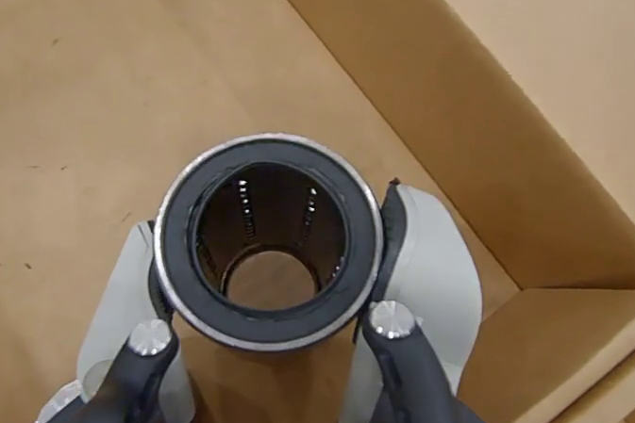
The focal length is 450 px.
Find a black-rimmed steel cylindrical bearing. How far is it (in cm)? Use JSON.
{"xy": [261, 193], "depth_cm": 12.2}
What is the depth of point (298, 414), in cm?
16.3
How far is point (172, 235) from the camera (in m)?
0.105
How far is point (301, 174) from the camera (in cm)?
11.0
